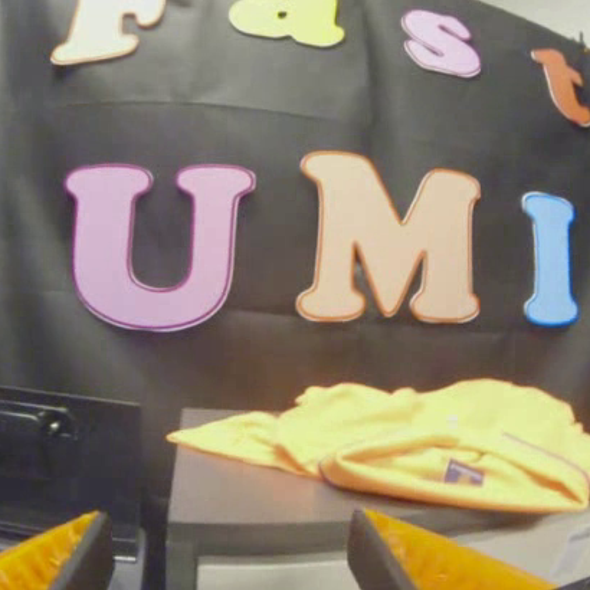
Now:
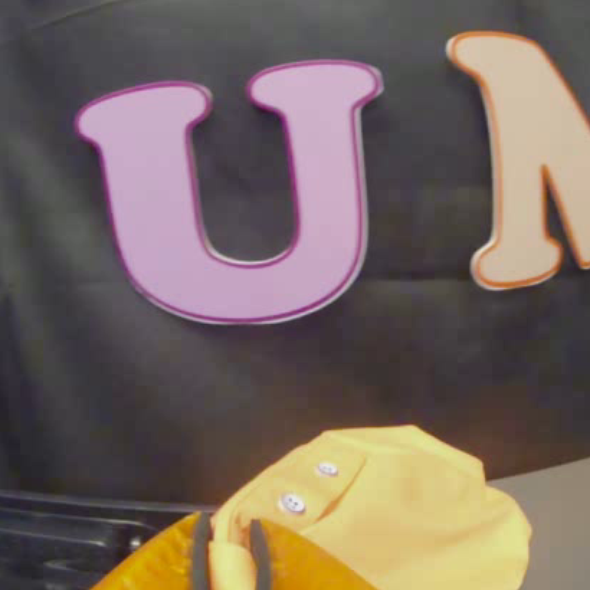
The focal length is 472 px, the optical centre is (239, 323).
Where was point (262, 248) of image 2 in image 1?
[165, 281]
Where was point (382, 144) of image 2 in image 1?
[250, 222]
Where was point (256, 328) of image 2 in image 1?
[151, 334]
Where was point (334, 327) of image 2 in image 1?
[208, 339]
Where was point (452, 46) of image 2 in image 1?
[305, 161]
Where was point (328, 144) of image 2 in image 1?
[216, 219]
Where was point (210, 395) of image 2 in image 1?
[112, 378]
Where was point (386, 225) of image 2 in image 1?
[246, 274]
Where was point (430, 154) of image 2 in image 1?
[281, 230]
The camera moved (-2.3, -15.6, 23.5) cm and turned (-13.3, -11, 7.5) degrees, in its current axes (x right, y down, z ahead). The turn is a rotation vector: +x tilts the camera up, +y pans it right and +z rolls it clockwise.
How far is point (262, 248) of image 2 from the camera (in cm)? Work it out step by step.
Match in image 1: (165, 281)
Lens distortion: too large to triangulate
Depth: about 48.3 cm
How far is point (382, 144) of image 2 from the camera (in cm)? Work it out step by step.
Match in image 1: (250, 222)
Lens distortion: too large to triangulate
Depth: about 41.6 cm
